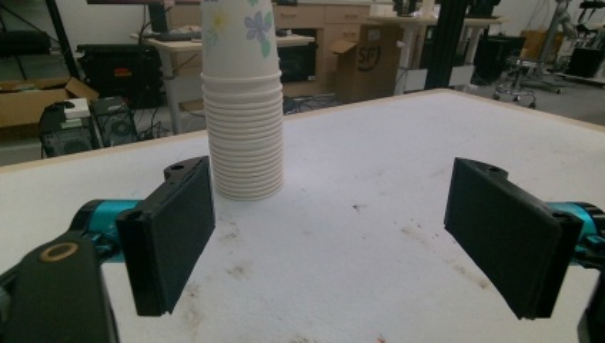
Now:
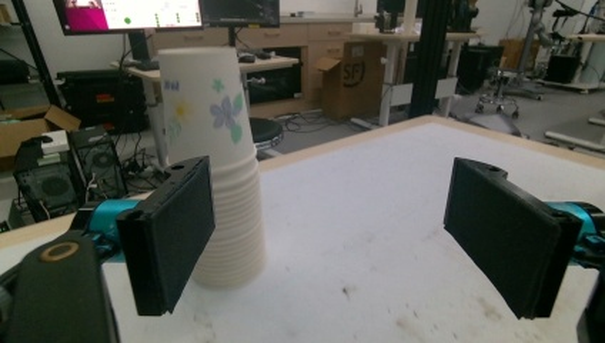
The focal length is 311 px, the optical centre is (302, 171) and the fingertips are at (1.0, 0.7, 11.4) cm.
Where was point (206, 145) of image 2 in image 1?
[239, 56]
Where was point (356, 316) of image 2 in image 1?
[365, 224]
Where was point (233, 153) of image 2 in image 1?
[261, 67]
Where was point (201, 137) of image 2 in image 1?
[235, 48]
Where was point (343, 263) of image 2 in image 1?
[354, 188]
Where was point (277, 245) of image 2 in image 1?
[293, 173]
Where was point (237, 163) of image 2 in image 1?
[263, 77]
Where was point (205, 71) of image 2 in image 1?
out of view
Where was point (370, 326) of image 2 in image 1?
[377, 231]
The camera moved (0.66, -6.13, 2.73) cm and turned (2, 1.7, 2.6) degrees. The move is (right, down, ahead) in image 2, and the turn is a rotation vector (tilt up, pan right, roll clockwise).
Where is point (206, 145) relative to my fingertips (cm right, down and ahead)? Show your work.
In image 1: (239, 56)
Lens distortion: small
With the camera's turn undone = (239, 56) rotated by (-2, -1.7, -2.6) degrees = (225, 71)
Disparity in y = 71 - 145 = -74 px
Pixels from centre = 71 - 171 = -100 px
Depth = (focal length * move down - pixels from centre * move ahead) / disparity = (311 * (-6.13) - (-100) * 2.73) / (-74) = (-1906.43 - (-273)) / (-74) = -1633.43 / (-74) = 22.1 cm
Right of the camera = (x - centre x) * depth / focal length = (206 - 302) * 22.1 / 311 = -6.8 cm
Down from the camera = (y - centre y) * depth / focal length = (145 - 171) * 22.1 / 311 = -1.8 cm
From the fingertips = (right, down, depth) - fingertips = (-6.8, -1.8, 22.1) - (1.0, 0.7, 11.4) = (-7.8, -2.5, 10.7) cm
Is that point where the fingertips would close? no
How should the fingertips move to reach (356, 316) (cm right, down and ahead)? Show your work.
In image 1: (365, 224)
Lens distortion: small
With the camera's turn undone = (365, 224) rotated by (-2, -1.7, -2.6) degrees = (358, 232)
Disparity in y = 232 - 316 = -84 px
Pixels from centre = 232 - 171 = 61 px
Depth = (focal length * move down - pixels from centre * move ahead) / disparity = (311 * (-6.13) - 61 * 2.73) / (-84) = (-1906.43 - 166.53) / (-84) = -2072.96 / (-84) = 24.7 cm
Right of the camera = (x - centre x) * depth / focal length = (356 - 302) * 24.7 / 311 = 4.3 cm
Down from the camera = (y - centre y) * depth / focal length = (316 - 171) * 24.7 / 311 = 11.5 cm
From the fingertips = (right, down, depth) - fingertips = (4.3, 11.5, 24.7) - (1.0, 0.7, 11.4) = (3.3, 10.8, 13.3) cm
Is that point where the fingertips would close? no
